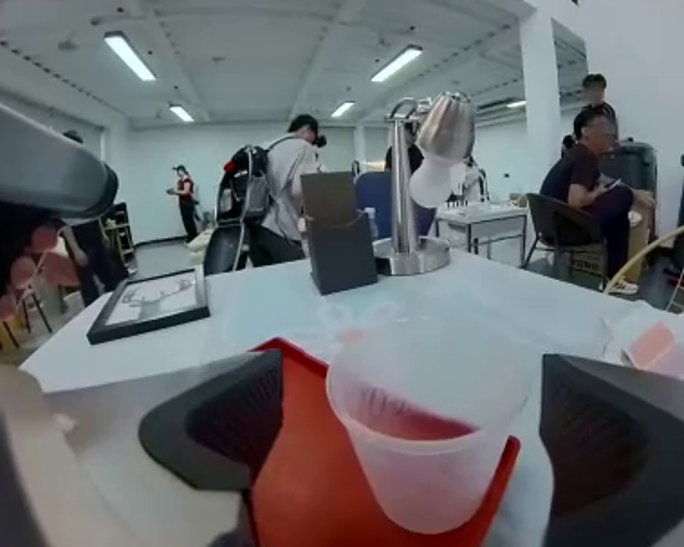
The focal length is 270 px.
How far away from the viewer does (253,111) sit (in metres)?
5.00

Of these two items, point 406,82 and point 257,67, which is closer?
point 257,67

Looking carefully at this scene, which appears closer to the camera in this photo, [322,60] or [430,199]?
[430,199]

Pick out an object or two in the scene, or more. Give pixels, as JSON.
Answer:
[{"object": "cup", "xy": [421, 425]}, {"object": "tray", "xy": [352, 540]}]

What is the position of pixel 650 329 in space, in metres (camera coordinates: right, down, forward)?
(0.158, 0.039, 0.089)

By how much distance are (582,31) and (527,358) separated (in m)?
3.60

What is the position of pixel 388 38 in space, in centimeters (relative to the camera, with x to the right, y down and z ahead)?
(43.0, -282.7, 254.9)

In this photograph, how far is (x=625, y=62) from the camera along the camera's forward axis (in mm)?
1155

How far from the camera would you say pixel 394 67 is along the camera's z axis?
2.80 metres

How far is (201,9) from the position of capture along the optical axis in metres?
1.85

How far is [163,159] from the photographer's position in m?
5.16

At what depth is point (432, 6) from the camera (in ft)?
5.95

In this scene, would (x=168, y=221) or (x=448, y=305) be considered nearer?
(x=448, y=305)

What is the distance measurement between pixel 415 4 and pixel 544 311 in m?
3.12

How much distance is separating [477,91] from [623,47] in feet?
10.25

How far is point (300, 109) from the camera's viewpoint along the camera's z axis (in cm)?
482.5

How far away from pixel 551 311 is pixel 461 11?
3.28 metres

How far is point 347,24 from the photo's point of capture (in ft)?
6.65
